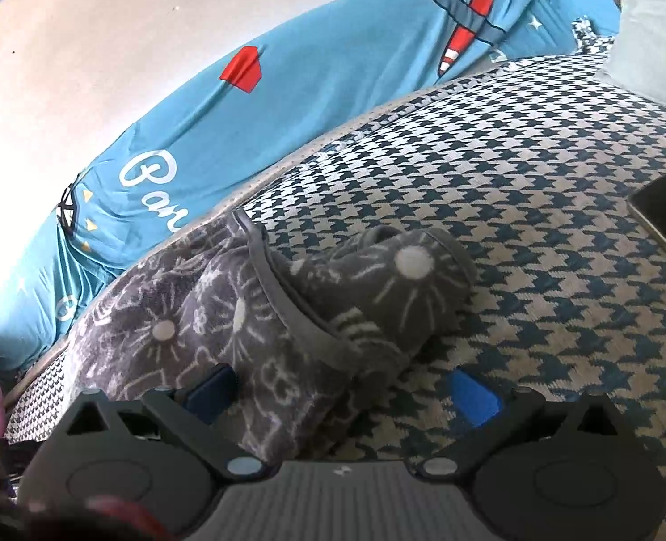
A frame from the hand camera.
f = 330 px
Prompt: how far is the point at (x=63, y=269) from the point at (x=607, y=179) in real life
(in inches)
Response: 26.5

Prompt: How far off is the point at (x=529, y=351) from whoever took this picture (inches)?
Response: 5.4

Prompt: Estimate the camera's range to the point at (x=499, y=268). (in inches)
Response: 6.9

Prompt: What distance separates the point at (x=260, y=151) from the camera (inches)?
Response: 15.1

Prompt: Report the depth value at the point at (x=532, y=90). (in inches)
Response: 10.9

Prompt: Measure the straight-line distance from the point at (x=499, y=268) to the point at (x=532, y=90). (in inches)
Response: 9.9

Prompt: How far off is the point at (x=337, y=429) from whoever took this picture (inches)?
Response: 5.6

Prompt: Camera distance of the point at (x=63, y=269) (inches)?
Response: 16.1

